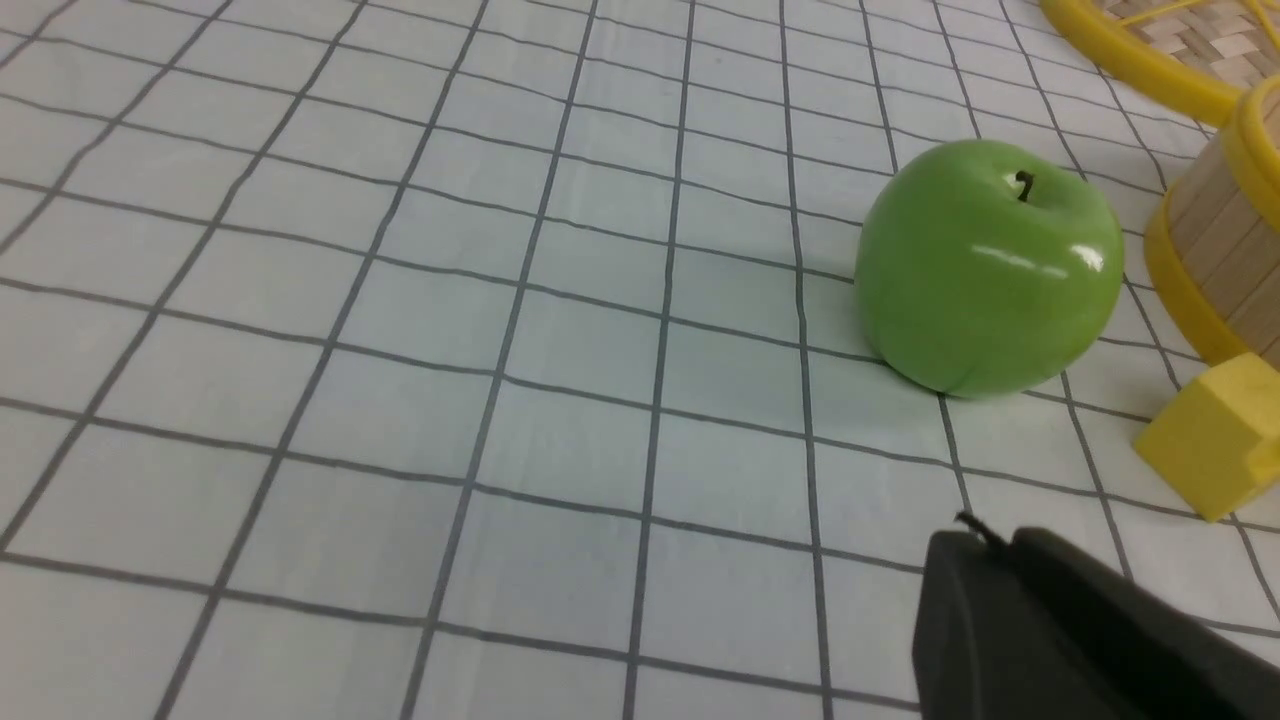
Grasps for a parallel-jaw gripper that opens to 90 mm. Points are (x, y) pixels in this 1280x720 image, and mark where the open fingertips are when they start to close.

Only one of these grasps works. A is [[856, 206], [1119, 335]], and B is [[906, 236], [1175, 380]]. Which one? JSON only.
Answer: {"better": "A", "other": "finger_hits_object"}

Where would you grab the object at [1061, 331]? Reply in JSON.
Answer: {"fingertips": [[856, 206], [1116, 346]]}

